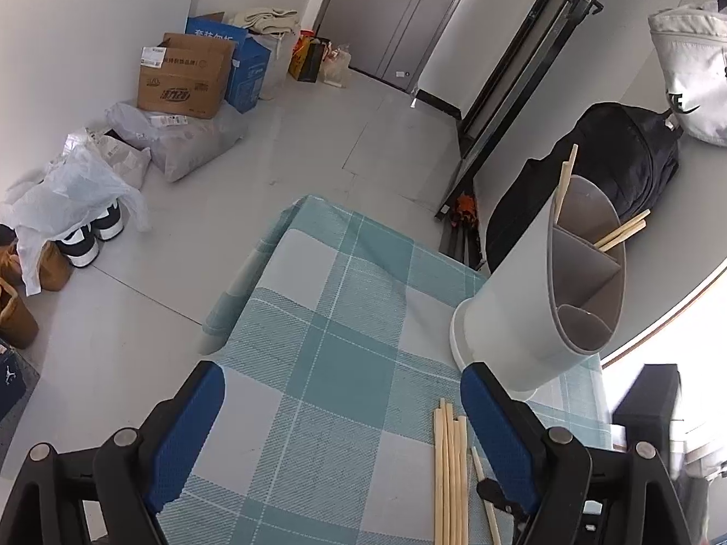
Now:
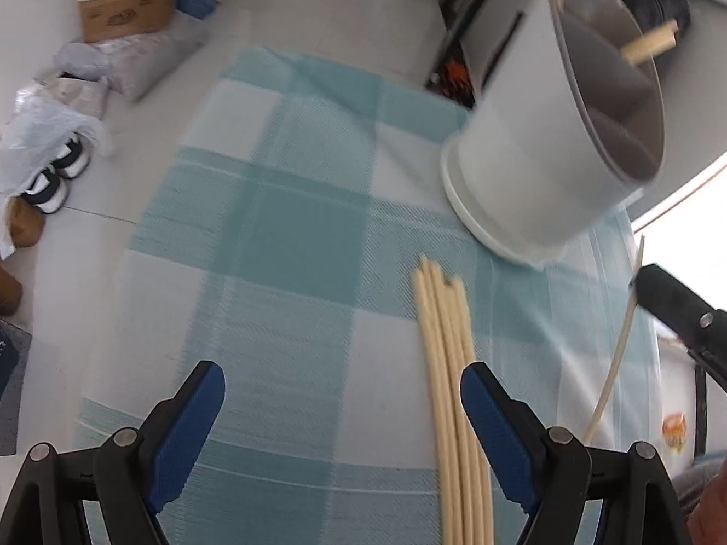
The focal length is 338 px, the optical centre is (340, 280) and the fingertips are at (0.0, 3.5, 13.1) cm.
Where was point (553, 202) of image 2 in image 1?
[528, 365]
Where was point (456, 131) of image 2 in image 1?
[464, 300]
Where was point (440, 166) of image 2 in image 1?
[450, 328]
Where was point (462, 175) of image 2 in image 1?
[464, 337]
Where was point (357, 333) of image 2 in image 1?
[382, 447]
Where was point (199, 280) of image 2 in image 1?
[277, 398]
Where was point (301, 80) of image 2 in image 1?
[352, 239]
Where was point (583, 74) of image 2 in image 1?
[563, 269]
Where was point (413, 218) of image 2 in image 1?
[427, 367]
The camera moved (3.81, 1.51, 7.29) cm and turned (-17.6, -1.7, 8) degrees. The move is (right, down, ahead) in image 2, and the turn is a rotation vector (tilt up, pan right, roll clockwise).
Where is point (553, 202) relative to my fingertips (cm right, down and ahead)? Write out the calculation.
Same point in image 1: (528, 365)
Lens distortion: too large to triangulate
Estimated depth ≈ 14.6 cm
Right of the camera ≈ 11.0 cm
Down from the camera ≈ -4.0 cm
Offset = (right, down, depth) − fingertips = (11.0, -4.0, 14.6) − (0.0, 3.5, 13.1) = (11.0, -7.5, 1.5) cm
Between the fingers? no
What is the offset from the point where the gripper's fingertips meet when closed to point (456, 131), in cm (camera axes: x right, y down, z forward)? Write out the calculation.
Same point in image 1: (464, 300)
Lens distortion: too large to triangulate
Estimated depth ≈ 24.7 cm
Right of the camera ≈ 9.5 cm
Down from the camera ≈ -12.3 cm
Offset = (right, down, depth) − fingertips = (9.5, -12.3, 24.7) − (0.0, 3.5, 13.1) = (9.5, -15.8, 11.6) cm
Between the fingers? no
